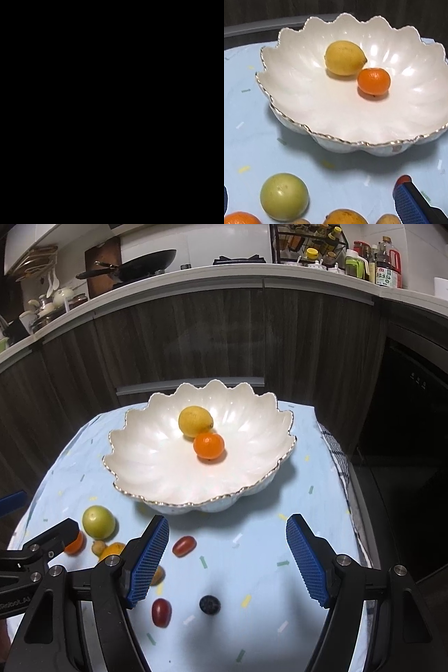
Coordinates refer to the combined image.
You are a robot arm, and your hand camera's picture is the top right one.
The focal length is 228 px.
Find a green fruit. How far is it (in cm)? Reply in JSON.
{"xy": [284, 196], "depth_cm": 19.8}
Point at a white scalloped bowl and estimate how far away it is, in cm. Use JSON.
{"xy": [425, 91], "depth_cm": 31.5}
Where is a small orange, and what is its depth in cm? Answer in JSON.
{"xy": [373, 80], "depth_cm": 29.7}
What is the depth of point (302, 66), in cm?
35.9
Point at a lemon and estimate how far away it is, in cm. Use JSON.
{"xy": [344, 58], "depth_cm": 31.9}
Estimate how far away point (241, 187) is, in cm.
24.2
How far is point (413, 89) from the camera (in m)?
0.330
